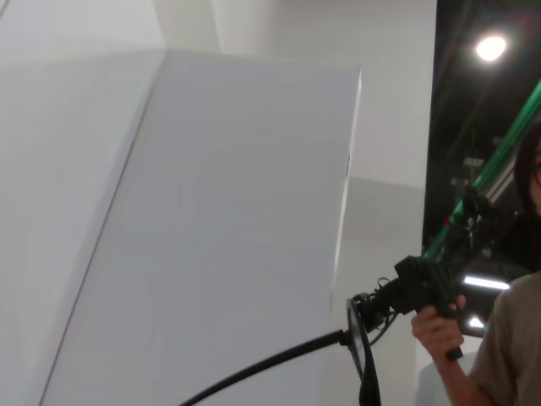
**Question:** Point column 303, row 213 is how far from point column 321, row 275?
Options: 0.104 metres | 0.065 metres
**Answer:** 0.104 metres

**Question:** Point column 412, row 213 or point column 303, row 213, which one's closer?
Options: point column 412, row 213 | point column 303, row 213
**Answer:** point column 303, row 213

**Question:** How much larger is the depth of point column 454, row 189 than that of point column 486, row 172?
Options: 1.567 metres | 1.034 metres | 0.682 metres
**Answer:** 1.034 metres

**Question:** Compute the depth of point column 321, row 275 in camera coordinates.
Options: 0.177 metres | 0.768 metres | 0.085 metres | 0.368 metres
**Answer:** 0.768 metres

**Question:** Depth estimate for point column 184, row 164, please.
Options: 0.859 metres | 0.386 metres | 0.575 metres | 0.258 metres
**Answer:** 0.859 metres

